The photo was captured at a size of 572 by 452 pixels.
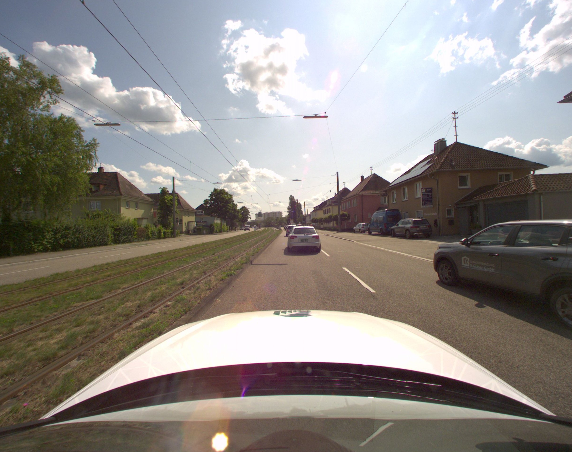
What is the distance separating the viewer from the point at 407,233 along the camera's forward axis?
772 inches

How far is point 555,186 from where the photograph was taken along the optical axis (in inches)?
505

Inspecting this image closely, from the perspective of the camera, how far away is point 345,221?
42.9m

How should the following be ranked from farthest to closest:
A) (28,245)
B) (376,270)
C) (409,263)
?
(28,245) > (409,263) > (376,270)

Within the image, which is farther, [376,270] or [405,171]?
[405,171]

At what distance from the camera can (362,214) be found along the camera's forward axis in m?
41.4

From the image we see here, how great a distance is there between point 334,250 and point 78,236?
24.0m

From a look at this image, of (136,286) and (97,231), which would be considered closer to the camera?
(136,286)

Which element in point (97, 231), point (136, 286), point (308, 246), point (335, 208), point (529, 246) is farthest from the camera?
point (335, 208)

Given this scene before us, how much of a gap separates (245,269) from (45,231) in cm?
2157

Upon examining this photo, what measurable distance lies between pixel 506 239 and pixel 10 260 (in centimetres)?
2454

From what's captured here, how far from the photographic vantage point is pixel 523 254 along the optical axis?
3.82 meters

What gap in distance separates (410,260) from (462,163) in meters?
15.7

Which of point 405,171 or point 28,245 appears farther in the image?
point 405,171

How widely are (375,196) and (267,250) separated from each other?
109 ft

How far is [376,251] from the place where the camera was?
1246 centimetres

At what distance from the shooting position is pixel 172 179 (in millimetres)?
40393

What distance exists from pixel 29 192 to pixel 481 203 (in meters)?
34.0

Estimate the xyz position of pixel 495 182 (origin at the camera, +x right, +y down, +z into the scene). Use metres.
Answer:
(18.07, -3.69, 19.38)

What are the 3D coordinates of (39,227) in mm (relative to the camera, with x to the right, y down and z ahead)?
(-19764, 135, 18648)

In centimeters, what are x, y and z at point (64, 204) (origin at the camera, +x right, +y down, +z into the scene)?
(-1962, -190, 2059)

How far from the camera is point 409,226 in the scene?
1904cm

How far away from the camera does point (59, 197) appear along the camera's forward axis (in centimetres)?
1899
